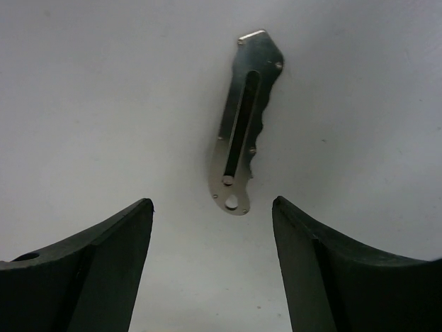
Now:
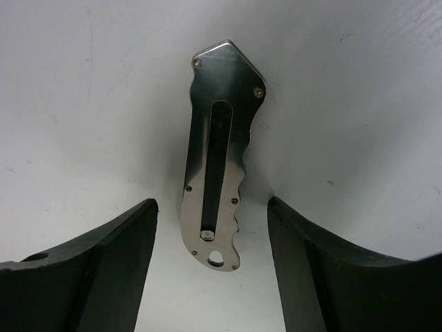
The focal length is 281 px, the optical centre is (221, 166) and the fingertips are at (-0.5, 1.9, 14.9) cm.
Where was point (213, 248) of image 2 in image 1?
[231, 192]
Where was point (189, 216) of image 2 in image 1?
[216, 162]
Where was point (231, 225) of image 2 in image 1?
[247, 173]
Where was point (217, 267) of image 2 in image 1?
[231, 211]
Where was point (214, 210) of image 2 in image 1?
[236, 159]
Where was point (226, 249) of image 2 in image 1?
[240, 193]
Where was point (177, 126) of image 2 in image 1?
[218, 89]
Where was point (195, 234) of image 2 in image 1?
[218, 179]
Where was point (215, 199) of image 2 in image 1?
[237, 150]
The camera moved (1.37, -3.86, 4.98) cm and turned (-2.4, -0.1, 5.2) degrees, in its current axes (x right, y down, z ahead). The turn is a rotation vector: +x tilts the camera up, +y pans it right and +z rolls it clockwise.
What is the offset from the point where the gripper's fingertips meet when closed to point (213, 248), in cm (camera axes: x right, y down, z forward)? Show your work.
Match in image 1: (231, 192)
Lens distortion: small
Corrected for the turn = (231, 192) rotated by (2.4, 0.1, -5.2) degrees = (233, 179)
Disparity in y = 179 − 248 = -69 px
Pixels from centre = 179 − 166 = 13 px
Depth = (focal length × move down − pixels from centre × move ahead) ÷ disparity = (281 × (-3.86) − 13 × 4.98) ÷ (-69) = (-1084.66 − 64.74) ÷ (-69) = -1149.4 ÷ (-69) = 16.7 cm
Right of the camera = (x − centre x) × depth ÷ focal length = (213 − 221) × 16.7 ÷ 281 = -0.5 cm
Down from the camera = (y − centre y) × depth ÷ focal length = (248 − 166) × 16.7 ÷ 281 = 4.9 cm
Offset = (right, down, depth) − fingertips = (-0.5, 4.9, 16.7) − (-0.5, 1.9, 14.9) = (0.0, 3.0, 1.8) cm
Between the fingers? no
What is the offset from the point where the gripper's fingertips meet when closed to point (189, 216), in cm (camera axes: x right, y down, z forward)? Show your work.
Match in image 1: (216, 162)
Lens distortion: small
Corrected for the turn = (216, 162) rotated by (2.4, 0.1, -5.2) degrees = (216, 151)
Disparity in y = 151 − 216 = -65 px
Pixels from centre = 151 − 166 = -15 px
Depth = (focal length × move down − pixels from centre × move ahead) ÷ disparity = (281 × (-3.86) − (-15) × 4.98) ÷ (-65) = (-1084.66 − (-74.7)) ÷ (-65) = -1009.96 ÷ (-65) = 15.5 cm
Right of the camera = (x − centre x) × depth ÷ focal length = (189 − 221) × 15.5 ÷ 281 = -1.8 cm
Down from the camera = (y − centre y) × depth ÷ focal length = (216 − 166) × 15.5 ÷ 281 = 2.8 cm
Offset = (right, down, depth) − fingertips = (-1.8, 2.8, 15.5) − (-0.5, 1.9, 14.9) = (-1.3, 0.9, 0.6) cm
Between the fingers? yes
